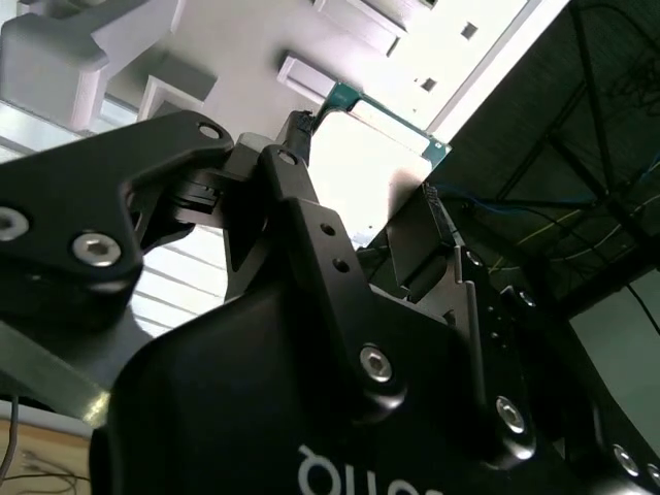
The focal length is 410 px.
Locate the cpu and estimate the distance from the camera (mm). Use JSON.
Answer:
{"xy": [373, 177], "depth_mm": 149}

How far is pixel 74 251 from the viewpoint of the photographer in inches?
2.40

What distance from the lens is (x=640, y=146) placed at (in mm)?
1207

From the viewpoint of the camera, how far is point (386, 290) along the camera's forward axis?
5.327 ft

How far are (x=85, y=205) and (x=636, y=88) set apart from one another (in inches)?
55.68

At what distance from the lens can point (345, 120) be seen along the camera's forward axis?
0.14 metres

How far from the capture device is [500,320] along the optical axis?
3.98 inches

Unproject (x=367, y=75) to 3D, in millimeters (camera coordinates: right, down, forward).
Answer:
(26, -112, 268)

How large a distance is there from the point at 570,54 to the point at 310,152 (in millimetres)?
1186

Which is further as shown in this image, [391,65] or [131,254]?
[391,65]

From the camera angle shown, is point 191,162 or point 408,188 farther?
point 408,188

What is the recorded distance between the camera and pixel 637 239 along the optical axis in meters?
0.95

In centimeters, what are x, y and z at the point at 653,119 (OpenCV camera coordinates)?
(92.7, -36.2, 115.0)

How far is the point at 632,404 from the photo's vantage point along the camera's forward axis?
1.04 m

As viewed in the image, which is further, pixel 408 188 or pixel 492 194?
pixel 492 194

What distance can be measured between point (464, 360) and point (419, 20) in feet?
0.75

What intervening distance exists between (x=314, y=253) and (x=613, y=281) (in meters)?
1.29

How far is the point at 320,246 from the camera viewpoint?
8.5 centimetres
